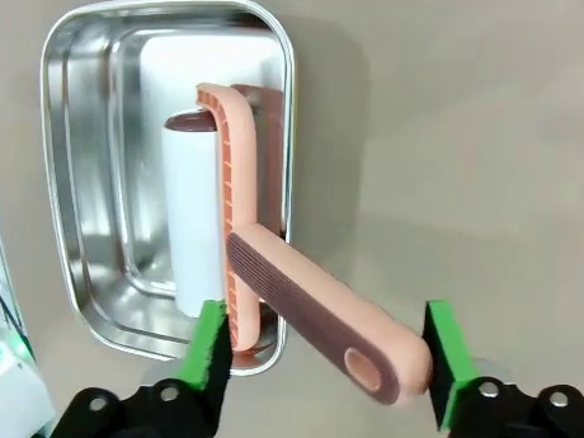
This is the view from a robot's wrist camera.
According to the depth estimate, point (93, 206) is 244 mm from the camera.
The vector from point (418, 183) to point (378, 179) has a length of 21 mm.
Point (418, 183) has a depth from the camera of 235 mm.
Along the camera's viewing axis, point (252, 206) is 197 mm out.
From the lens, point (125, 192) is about 267 mm away.
